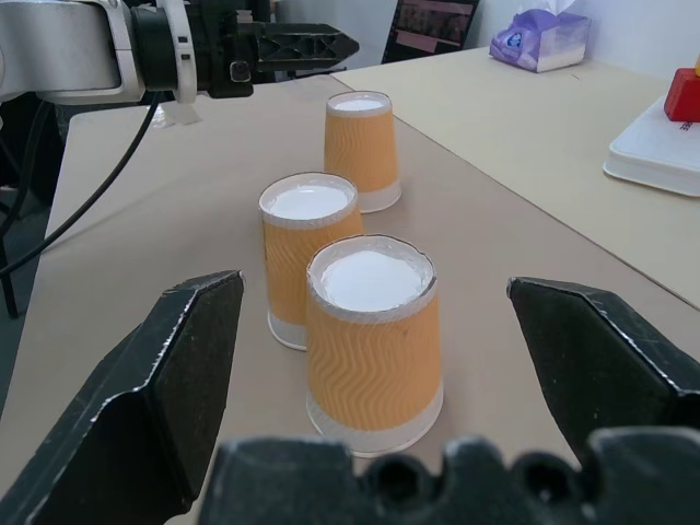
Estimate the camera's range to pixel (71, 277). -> 0.322 metres
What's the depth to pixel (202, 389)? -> 0.073 metres
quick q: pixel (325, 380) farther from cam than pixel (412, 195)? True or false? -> False
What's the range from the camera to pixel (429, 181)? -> 0.420 metres
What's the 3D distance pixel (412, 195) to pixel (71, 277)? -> 0.289 metres
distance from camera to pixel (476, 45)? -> 1.012 metres
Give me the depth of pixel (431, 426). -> 0.210 metres
